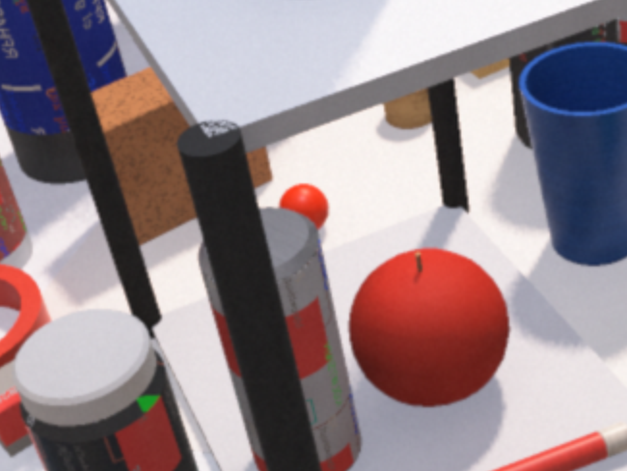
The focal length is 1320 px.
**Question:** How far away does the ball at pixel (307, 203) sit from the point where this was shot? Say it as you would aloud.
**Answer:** Seven hundred seventy-five millimetres

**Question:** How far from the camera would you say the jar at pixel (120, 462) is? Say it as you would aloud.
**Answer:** Five hundred twenty-three millimetres

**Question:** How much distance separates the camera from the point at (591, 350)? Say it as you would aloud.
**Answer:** Six hundred sixty-five millimetres

